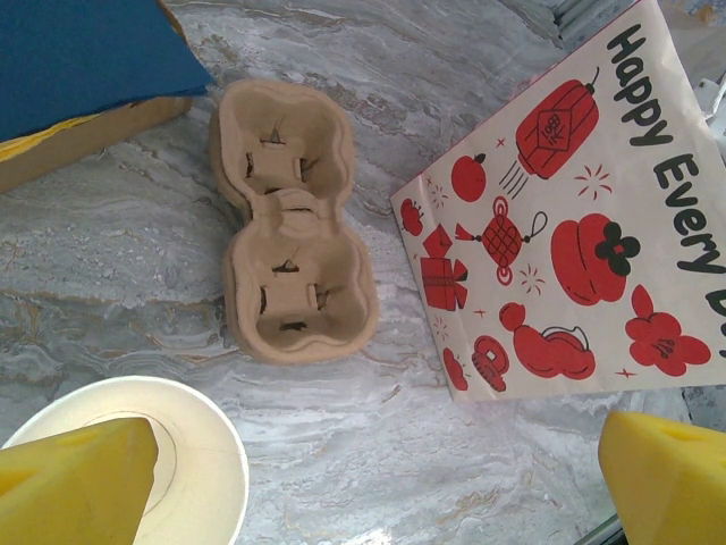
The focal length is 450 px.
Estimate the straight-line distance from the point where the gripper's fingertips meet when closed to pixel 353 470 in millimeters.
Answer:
290

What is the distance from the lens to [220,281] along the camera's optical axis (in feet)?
1.125

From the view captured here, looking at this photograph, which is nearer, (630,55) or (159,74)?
(630,55)

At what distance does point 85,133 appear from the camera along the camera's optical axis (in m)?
0.277

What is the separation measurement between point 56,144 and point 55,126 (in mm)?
21

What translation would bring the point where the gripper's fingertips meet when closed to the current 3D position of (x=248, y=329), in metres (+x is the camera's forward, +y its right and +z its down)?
(0.190, -0.077, 0.001)

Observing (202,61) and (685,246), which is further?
(202,61)

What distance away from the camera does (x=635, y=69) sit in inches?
9.02

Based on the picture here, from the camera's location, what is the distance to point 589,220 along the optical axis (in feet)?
0.885

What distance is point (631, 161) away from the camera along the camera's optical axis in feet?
0.789

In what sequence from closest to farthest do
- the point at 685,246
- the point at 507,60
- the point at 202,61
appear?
the point at 685,246 → the point at 202,61 → the point at 507,60

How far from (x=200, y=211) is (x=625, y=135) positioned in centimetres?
29.5

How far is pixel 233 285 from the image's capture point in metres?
0.291

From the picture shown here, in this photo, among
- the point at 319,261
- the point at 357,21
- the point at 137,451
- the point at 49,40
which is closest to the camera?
the point at 137,451

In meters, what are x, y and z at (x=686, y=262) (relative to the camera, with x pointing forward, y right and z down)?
(0.227, 0.164, -0.005)

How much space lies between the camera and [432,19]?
56.4 centimetres

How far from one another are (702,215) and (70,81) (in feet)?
1.168

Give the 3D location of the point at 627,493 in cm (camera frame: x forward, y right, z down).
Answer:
(8.4, 5.0, 4.2)

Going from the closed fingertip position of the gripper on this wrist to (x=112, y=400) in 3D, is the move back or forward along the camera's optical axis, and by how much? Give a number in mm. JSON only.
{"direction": "forward", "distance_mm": 89}

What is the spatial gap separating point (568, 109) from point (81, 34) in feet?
1.006

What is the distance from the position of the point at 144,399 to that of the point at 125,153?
0.706 feet

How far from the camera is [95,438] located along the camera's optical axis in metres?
0.079

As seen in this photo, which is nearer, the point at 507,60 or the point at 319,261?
the point at 319,261

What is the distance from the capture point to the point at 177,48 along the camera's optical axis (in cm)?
30.1

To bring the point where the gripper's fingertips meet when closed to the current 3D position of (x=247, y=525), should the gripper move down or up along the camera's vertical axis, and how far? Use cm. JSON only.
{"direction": "down", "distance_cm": 14.0}

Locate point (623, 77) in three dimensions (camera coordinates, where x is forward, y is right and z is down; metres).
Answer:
(0.236, 0.136, -0.104)

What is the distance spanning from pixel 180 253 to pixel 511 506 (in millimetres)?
377
